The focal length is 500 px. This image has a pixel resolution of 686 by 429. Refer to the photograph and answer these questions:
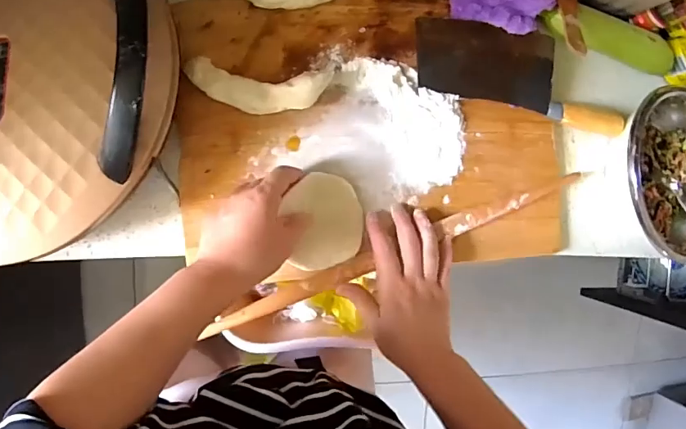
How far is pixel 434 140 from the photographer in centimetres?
51.4

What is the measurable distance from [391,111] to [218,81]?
6.82 inches

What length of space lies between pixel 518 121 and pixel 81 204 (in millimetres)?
446

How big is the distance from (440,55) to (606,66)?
254 mm

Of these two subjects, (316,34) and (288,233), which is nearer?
(288,233)

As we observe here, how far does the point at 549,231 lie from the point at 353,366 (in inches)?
11.99

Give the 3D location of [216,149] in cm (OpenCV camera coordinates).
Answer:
(-12.2, -6.5, 47.9)

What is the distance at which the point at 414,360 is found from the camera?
1.428ft

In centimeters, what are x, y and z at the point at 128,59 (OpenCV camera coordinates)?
(-15.8, -12.3, 34.5)

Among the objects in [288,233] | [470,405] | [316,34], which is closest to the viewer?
[470,405]

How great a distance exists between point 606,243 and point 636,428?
124.5 centimetres

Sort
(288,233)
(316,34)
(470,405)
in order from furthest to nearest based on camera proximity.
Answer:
1. (316,34)
2. (288,233)
3. (470,405)

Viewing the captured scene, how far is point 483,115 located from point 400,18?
135 millimetres

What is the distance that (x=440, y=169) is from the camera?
0.517 metres

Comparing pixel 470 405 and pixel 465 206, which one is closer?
pixel 470 405

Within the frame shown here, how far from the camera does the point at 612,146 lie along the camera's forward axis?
0.562 meters

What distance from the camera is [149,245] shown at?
1.602ft

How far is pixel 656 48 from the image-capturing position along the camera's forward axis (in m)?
0.523

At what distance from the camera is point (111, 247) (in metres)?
0.475

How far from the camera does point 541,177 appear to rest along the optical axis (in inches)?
21.14

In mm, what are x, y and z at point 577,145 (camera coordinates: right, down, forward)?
(284, -92, 563)

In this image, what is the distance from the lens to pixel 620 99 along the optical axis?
591mm
